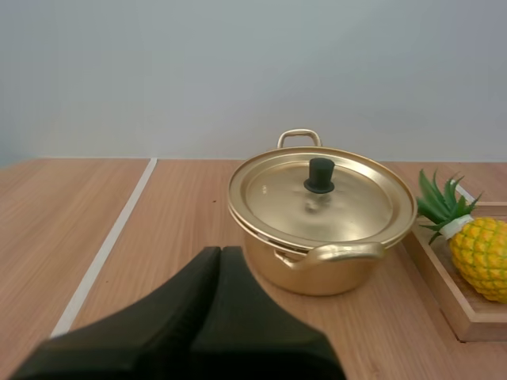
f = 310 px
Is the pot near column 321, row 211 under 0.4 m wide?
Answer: Yep
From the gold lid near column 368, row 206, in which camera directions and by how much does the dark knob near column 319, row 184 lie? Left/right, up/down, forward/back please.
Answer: 0.042 m to the left, 0.020 m up, 0.007 m forward
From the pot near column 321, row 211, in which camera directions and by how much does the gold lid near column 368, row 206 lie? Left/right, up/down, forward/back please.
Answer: 0.044 m to the right, 0.004 m up, 0.011 m forward
